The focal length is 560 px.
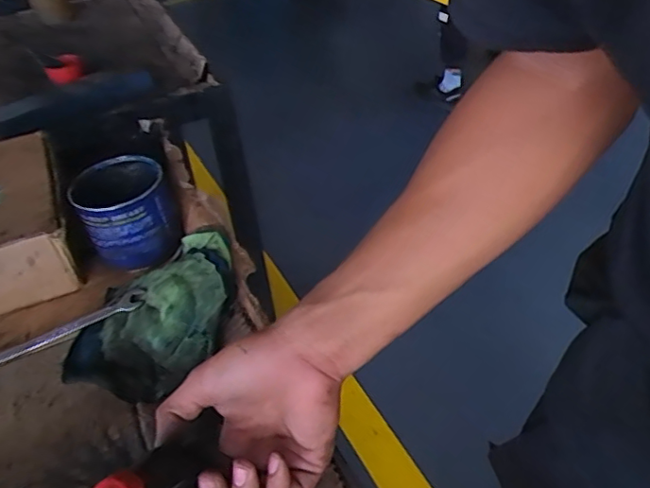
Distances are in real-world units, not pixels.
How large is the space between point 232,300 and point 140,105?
500mm

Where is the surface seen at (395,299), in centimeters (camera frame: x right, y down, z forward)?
(4.6, 3.6, 36.5)

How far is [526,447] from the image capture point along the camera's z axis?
16.69 inches

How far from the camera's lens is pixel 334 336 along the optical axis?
365 millimetres

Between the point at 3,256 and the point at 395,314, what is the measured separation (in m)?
0.440

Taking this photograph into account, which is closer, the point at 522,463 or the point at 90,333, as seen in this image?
the point at 522,463

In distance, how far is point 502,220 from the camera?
0.362 m

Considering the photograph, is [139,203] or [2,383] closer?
[2,383]

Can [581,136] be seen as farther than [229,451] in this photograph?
No

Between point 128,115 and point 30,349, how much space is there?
43.6 cm

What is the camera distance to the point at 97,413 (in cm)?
49.7

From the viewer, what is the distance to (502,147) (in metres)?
0.353

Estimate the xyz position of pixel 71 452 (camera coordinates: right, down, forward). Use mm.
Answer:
(-216, 177, 479)

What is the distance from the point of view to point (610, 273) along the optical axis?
0.350 m

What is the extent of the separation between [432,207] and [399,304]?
6.6 centimetres

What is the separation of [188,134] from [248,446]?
0.631m

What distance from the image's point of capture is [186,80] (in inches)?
39.61

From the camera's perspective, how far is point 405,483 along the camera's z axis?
120.5 cm

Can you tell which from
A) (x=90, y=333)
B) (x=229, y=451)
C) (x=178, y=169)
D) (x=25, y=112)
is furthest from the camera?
(x=25, y=112)

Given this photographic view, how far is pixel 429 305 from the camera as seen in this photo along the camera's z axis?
375mm

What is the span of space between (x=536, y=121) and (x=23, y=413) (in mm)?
496

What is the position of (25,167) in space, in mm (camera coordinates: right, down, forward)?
(-361, -92, 679)

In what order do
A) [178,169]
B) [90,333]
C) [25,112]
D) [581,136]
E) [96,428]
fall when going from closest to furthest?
[581,136] < [96,428] < [90,333] < [178,169] < [25,112]
